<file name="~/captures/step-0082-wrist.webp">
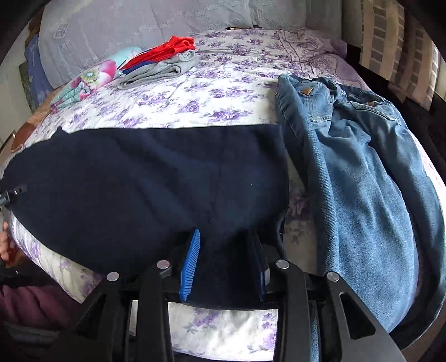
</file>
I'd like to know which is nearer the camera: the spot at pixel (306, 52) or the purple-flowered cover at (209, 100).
purple-flowered cover at (209, 100)
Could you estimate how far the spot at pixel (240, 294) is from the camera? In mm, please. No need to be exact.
92
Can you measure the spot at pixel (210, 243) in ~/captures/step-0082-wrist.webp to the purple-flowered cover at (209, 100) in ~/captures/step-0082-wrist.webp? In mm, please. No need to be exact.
242
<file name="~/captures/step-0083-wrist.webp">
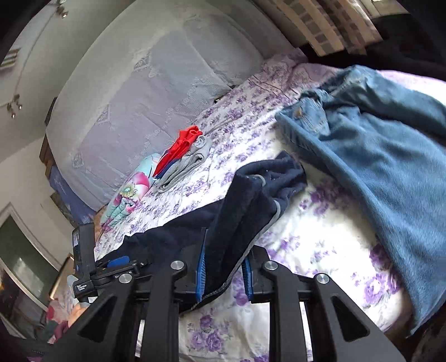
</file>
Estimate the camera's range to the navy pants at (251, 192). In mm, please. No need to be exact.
91
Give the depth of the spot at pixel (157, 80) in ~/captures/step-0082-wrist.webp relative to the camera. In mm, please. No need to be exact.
391
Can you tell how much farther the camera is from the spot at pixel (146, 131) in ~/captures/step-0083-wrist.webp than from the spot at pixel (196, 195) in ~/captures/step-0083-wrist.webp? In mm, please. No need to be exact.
566
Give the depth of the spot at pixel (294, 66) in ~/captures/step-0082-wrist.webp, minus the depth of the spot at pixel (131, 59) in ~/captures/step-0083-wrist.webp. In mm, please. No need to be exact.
-282
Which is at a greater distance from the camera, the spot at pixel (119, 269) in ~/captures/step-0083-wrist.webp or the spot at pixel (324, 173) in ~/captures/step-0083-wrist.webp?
spot at pixel (119, 269) in ~/captures/step-0083-wrist.webp
